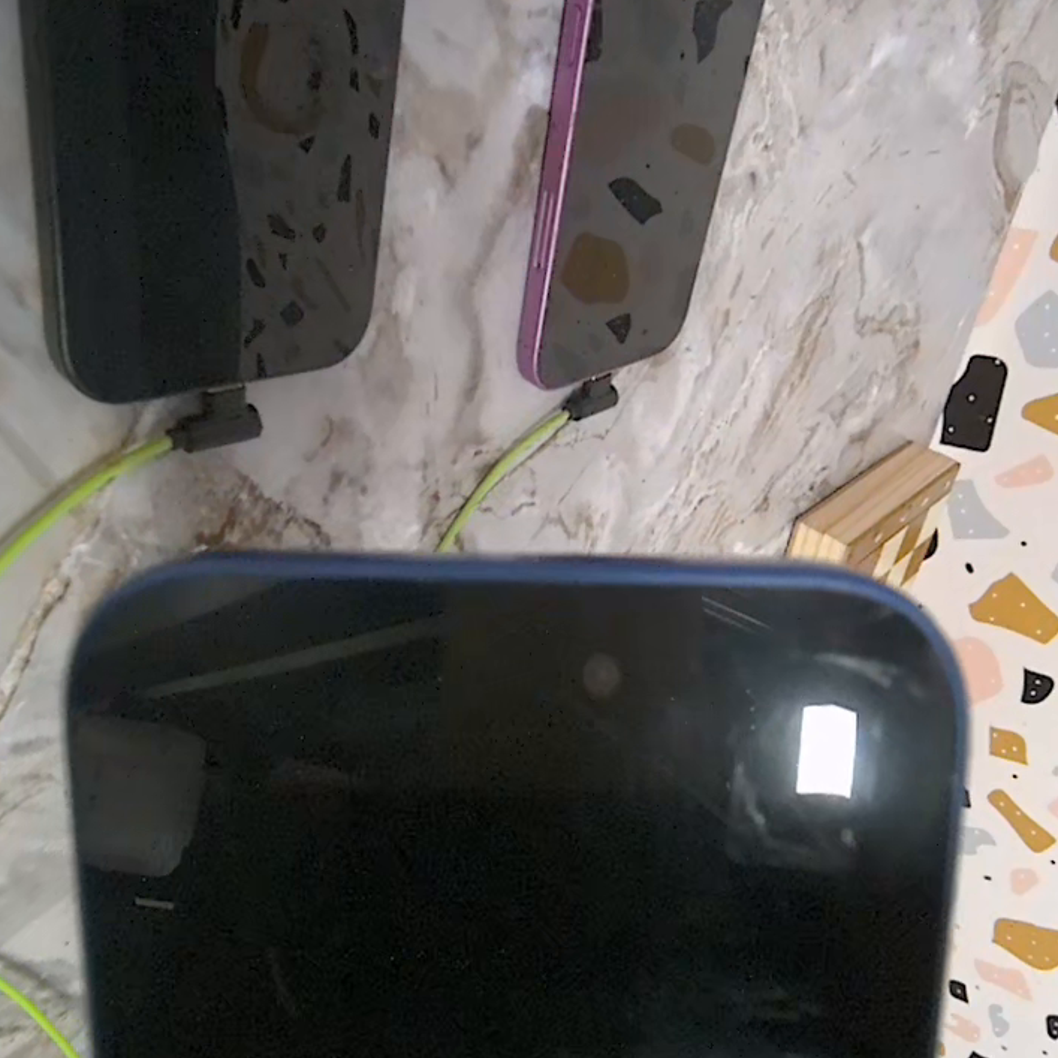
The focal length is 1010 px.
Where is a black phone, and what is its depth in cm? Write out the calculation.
Position in the image: (520, 834)
Edges: (93, 1026), (936, 1026)
Size in the image = 936 - 93 = 843 px
Physical size ≈ 6.3 cm
Depth = focal length · physical size / size in the image = 1010 · 6.3 / 843 = 7.5 cm
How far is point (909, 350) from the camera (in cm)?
49.2
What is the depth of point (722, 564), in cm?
7.2
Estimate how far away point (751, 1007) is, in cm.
7.6
